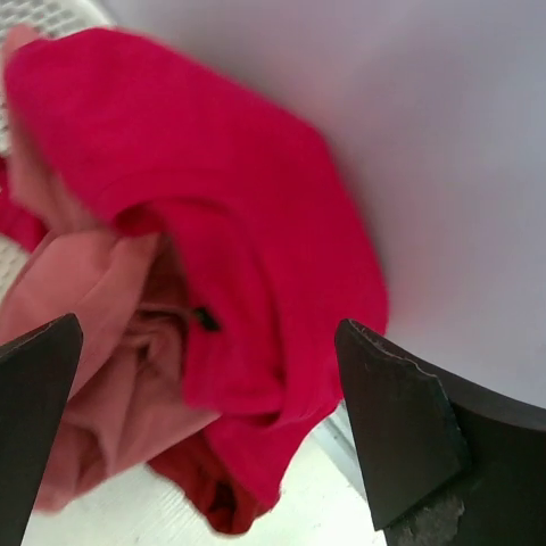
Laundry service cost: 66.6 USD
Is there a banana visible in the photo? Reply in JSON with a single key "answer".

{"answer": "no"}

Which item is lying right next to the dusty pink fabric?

A bright red piece of fabric is lying next to the dusty pink fabric.

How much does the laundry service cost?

66.6 USD

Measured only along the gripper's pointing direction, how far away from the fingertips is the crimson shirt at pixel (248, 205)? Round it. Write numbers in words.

four inches

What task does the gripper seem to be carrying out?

It seems to be picking up or sorting pieces of clothing or cloth.

